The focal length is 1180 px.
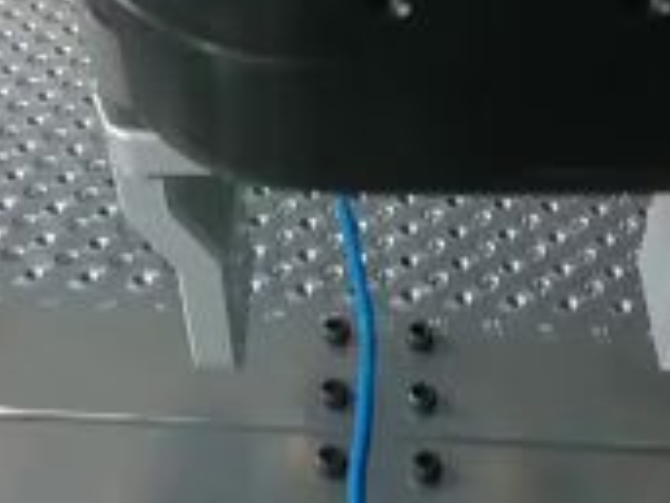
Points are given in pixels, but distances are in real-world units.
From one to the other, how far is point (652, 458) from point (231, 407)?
5.49 inches

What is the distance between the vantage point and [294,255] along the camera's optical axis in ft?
1.494

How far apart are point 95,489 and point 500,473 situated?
127 millimetres

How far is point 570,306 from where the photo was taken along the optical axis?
443 millimetres

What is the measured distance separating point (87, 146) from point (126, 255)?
0.246 feet

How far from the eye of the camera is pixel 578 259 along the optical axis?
0.463 m

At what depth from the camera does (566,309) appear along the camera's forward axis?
44.3cm

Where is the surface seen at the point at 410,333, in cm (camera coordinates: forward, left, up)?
(41.8, -2.7, -2.9)

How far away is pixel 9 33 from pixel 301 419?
0.283m

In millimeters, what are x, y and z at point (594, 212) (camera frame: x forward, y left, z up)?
(488, -107, 16)

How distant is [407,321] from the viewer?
16.94 inches

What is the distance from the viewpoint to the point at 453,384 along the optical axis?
40.6 cm

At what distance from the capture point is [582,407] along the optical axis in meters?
0.400

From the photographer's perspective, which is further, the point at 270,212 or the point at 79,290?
the point at 270,212

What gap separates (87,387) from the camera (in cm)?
39.6

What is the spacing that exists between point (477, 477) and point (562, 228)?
0.461 feet

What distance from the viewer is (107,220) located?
0.467 meters

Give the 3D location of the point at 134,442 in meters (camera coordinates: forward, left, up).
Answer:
(0.378, 0.064, -0.061)

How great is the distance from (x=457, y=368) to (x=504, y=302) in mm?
41
